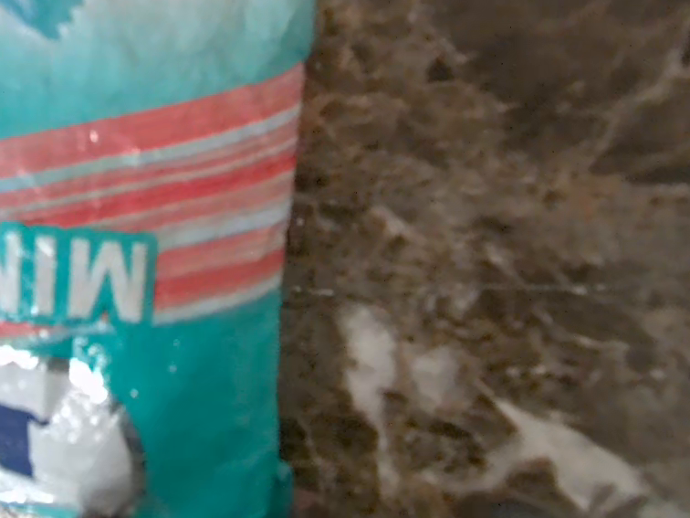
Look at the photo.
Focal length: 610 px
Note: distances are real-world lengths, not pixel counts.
Question: Can you estimate how far point (1, 292) is from point (172, 144)?
Answer: approx. 2.6 cm

Question: Can you estimate how far point (623, 414) is from point (393, 369)?
Answer: approx. 3.0 cm

Question: Can you estimate how far point (173, 401) is from point (261, 412)?
Answer: approx. 1.3 cm

